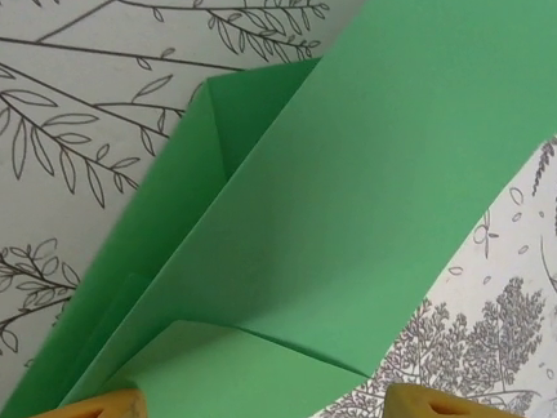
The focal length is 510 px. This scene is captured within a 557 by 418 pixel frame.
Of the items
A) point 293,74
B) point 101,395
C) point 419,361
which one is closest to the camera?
point 101,395

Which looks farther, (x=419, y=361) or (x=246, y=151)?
(x=419, y=361)

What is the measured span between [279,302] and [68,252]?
0.048 m

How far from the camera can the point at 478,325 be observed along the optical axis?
184 millimetres

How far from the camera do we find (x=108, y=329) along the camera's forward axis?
0.340 ft

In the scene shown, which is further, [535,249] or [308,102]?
[535,249]

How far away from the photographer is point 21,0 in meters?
0.082

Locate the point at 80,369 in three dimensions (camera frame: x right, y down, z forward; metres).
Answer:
(-0.041, 0.033, 0.101)

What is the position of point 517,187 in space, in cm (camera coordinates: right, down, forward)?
(8.2, -0.7, 17.8)

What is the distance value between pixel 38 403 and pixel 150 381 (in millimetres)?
23

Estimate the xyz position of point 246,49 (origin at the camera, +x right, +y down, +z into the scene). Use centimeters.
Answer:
(-0.7, -3.4, 10.8)

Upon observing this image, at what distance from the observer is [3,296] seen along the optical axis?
0.090 meters

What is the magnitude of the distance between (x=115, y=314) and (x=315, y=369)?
57 mm

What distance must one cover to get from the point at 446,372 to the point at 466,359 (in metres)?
0.010

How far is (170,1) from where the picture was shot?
97mm

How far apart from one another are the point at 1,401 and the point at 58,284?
0.025m

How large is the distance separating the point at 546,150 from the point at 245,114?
124 millimetres

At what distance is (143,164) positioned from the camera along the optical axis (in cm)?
10.0

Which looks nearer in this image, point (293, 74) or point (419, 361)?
point (293, 74)

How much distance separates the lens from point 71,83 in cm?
8.9

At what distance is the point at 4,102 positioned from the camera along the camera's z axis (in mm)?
84

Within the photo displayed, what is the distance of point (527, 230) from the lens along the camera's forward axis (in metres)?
0.188

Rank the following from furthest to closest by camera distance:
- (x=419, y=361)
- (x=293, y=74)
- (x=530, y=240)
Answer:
1. (x=530, y=240)
2. (x=419, y=361)
3. (x=293, y=74)
